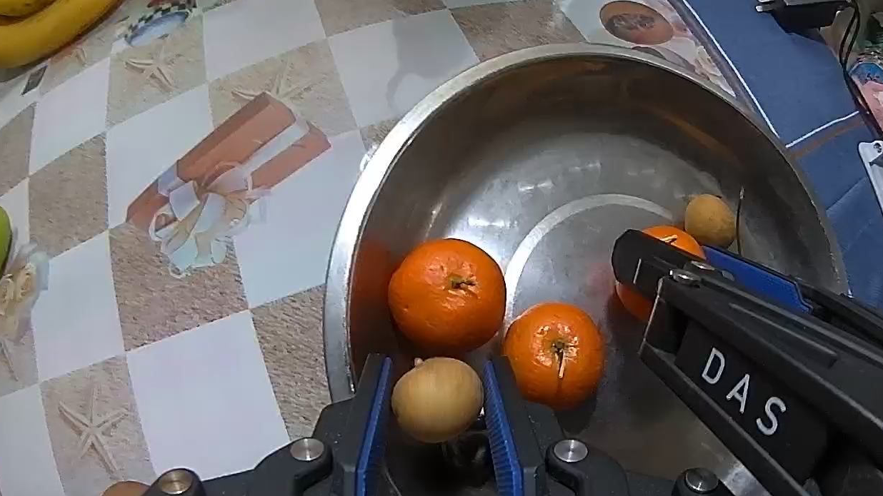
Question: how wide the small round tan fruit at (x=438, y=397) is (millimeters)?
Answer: The small round tan fruit at (x=438, y=397): about 25 millimeters.

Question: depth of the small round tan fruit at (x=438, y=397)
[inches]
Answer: I'd say 4 inches.

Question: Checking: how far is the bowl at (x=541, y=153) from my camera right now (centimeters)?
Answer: Roughly 18 centimeters from the viewpoint.

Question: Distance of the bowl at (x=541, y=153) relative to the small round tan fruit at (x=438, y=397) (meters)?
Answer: 0.12 meters

